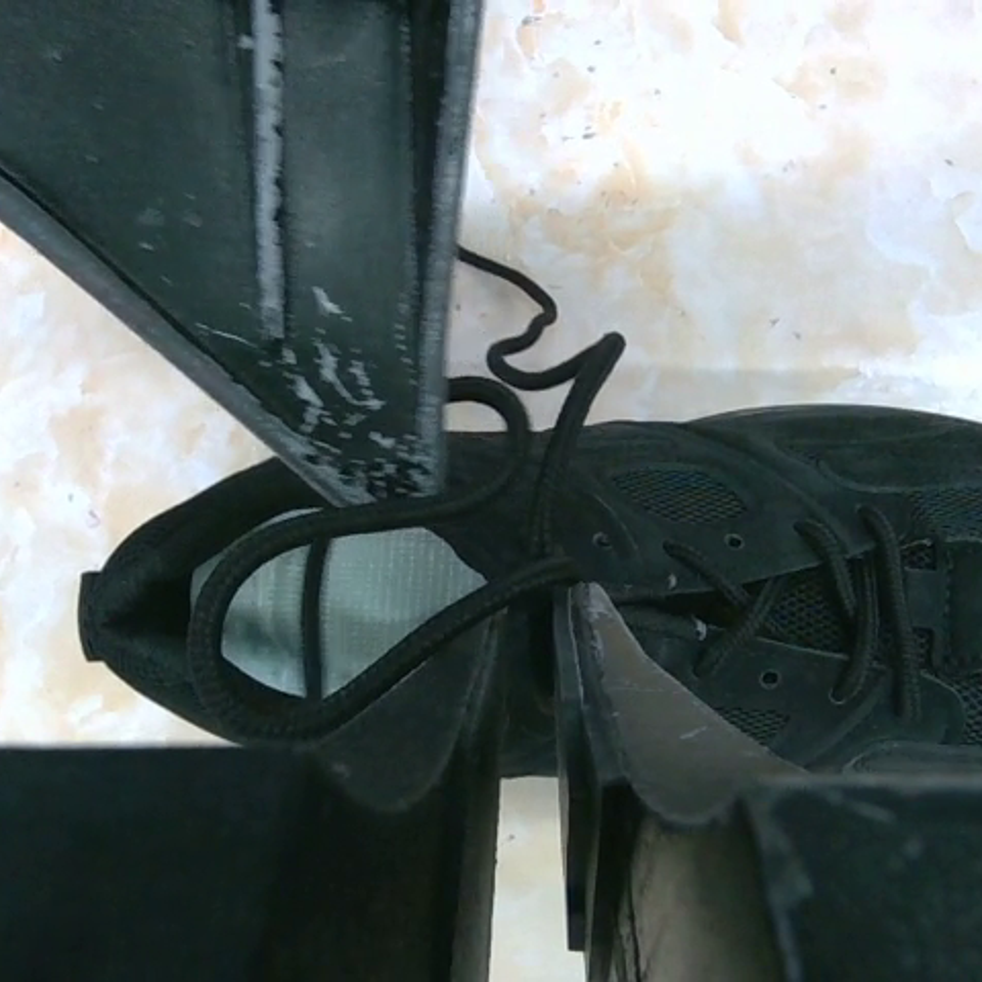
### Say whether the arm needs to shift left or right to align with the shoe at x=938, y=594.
right

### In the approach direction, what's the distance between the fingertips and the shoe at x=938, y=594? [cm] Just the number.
2.3

